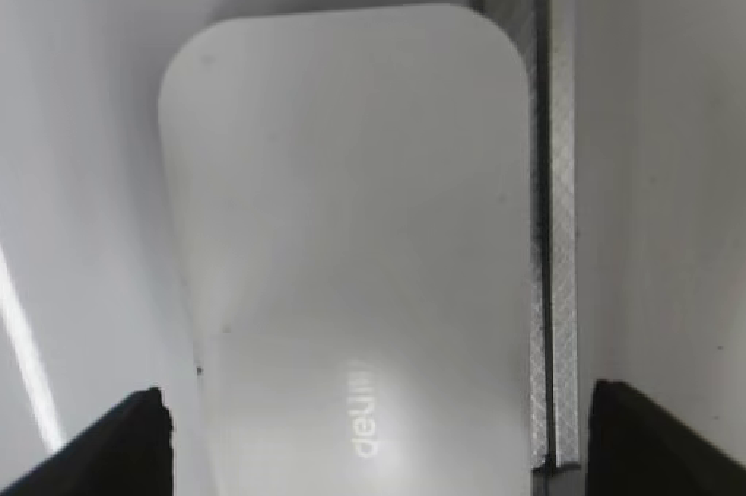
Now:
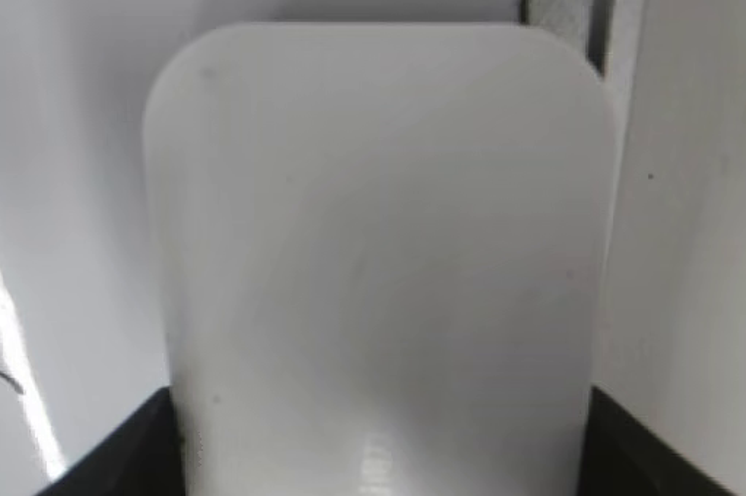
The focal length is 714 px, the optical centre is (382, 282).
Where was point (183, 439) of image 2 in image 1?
on the gripper
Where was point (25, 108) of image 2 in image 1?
out of view
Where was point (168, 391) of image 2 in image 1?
on the gripper
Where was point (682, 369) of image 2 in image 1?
out of view
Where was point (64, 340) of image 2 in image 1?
out of view
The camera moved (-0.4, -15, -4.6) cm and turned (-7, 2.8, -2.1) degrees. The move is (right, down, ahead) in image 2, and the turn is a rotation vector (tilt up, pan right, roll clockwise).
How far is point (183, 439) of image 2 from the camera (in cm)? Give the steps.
Same point in image 1: it moves with the camera, so can't triangulate
Depth ≈ 10.8 cm
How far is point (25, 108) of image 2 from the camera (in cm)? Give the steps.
Same point in image 1: out of view, so can't triangulate
Depth ≈ 13.3 cm
